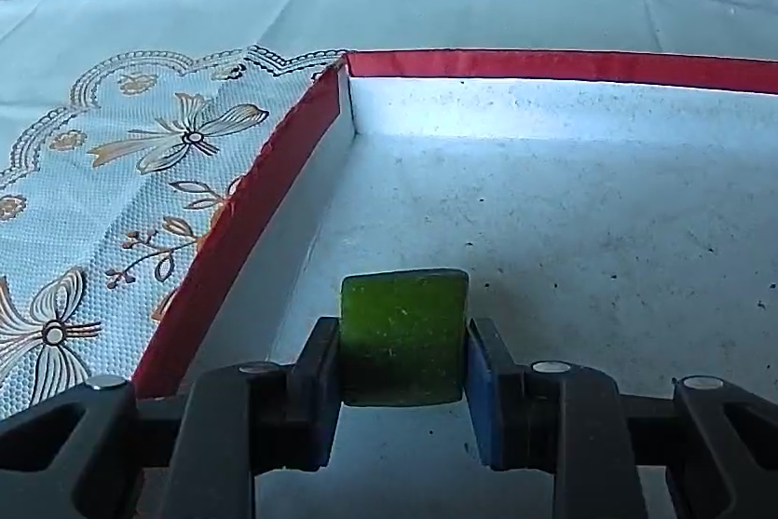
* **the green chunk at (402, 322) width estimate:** 2.5cm
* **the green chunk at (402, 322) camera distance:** 13.9cm
